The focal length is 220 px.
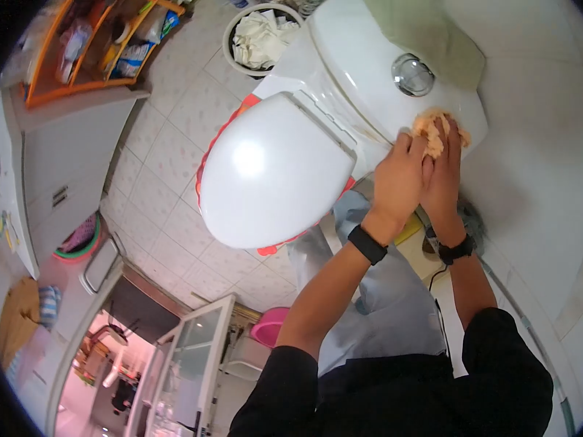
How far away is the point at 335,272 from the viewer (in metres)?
0.288

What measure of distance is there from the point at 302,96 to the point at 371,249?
1.340 ft

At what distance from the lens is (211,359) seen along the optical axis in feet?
3.383

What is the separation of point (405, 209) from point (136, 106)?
4.103 feet

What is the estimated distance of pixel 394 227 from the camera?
0.279m

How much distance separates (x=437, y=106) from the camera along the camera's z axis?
0.825 feet

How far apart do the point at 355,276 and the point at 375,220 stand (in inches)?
3.21

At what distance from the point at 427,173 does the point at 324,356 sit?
44.7cm

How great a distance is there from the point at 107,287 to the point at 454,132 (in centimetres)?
262.6

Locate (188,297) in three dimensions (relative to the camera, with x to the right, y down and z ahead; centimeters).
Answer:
(-85.5, 64.3, 162.1)

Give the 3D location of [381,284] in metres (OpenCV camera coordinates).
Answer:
(0.254, 0.189, 0.579)

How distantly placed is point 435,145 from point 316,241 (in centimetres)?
65.5

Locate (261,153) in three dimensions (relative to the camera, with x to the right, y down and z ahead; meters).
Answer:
(-0.076, -0.160, 0.533)

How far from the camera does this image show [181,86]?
0.825 meters

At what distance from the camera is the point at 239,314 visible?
1570mm

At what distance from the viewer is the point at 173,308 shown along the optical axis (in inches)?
64.63

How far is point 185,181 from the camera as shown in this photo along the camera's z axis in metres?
1.065

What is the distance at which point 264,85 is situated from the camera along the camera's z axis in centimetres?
48.1
